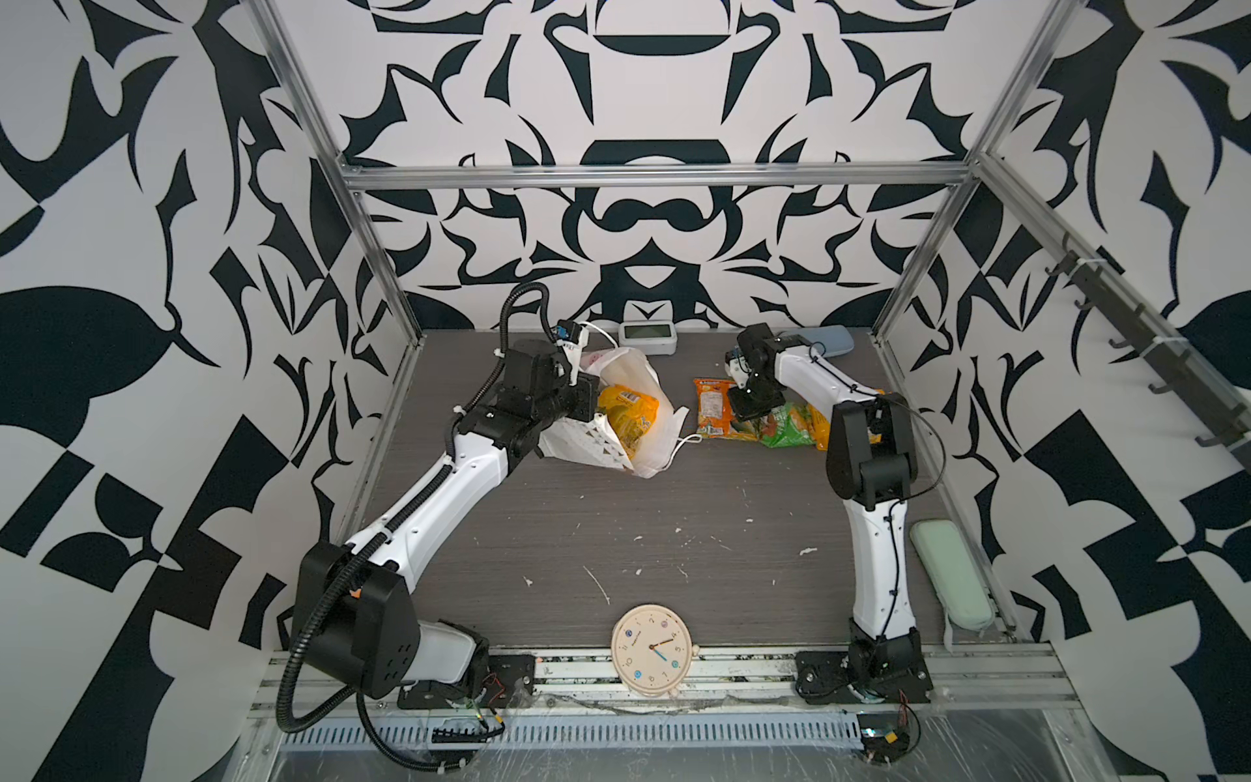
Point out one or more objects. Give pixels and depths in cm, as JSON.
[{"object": "white digital clock", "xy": [653, 335], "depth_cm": 129.4}]
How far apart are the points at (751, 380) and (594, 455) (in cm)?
32.0
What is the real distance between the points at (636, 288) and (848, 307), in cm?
53.3
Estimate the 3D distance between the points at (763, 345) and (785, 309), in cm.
47.2
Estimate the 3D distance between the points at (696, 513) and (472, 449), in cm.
51.6
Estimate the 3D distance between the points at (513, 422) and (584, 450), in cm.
29.6
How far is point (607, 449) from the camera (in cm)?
83.8
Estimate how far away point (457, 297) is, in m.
1.195
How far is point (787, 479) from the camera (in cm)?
98.9
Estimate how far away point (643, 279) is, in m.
1.177
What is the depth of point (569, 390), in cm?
72.3
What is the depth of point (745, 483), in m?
0.979
